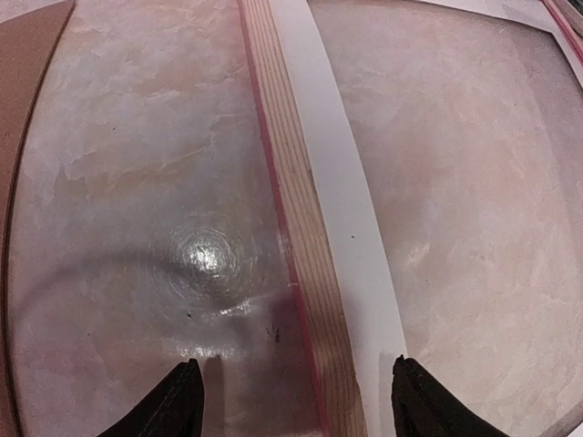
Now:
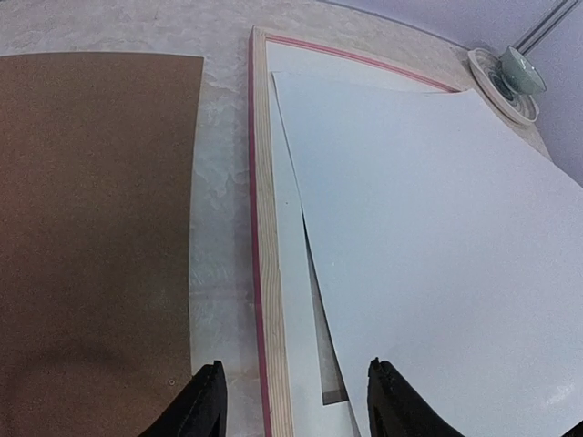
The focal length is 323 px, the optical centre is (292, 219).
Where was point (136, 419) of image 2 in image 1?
out of view
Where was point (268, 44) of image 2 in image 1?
out of view
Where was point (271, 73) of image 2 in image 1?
out of view
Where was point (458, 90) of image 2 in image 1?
out of view
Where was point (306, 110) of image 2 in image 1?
[211, 29]
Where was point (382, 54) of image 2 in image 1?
out of view
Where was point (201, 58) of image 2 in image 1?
[74, 0]
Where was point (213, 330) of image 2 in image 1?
[40, 410]
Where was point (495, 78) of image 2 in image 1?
out of view
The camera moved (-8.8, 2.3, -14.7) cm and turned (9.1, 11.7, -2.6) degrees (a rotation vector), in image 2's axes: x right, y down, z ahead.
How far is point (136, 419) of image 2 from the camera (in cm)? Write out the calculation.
Same point in image 1: out of view, so can't triangulate
Depth by eye ≈ 16.2 cm
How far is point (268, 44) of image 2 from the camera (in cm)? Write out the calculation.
Same point in image 1: out of view, so can't triangulate
Depth by eye ≈ 33.0 cm
